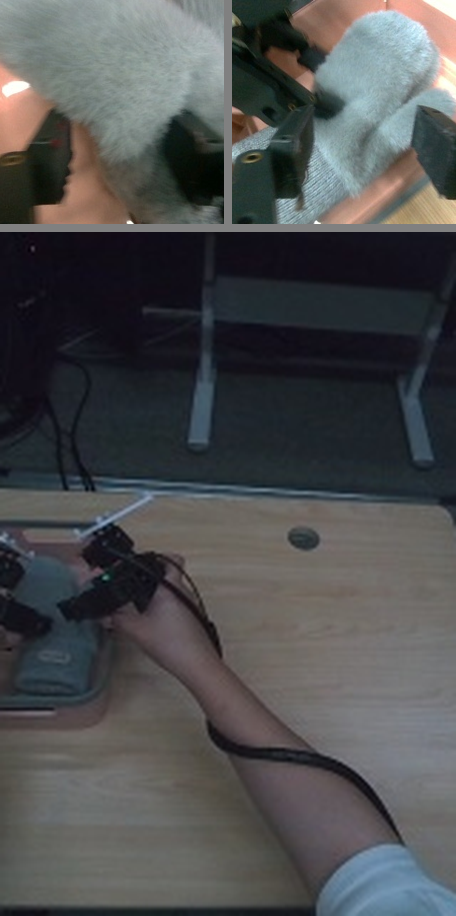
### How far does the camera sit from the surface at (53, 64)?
7.8 centimetres

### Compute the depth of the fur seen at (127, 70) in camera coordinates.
8.2 centimetres

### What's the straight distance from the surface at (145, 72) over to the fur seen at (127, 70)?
0.7 centimetres

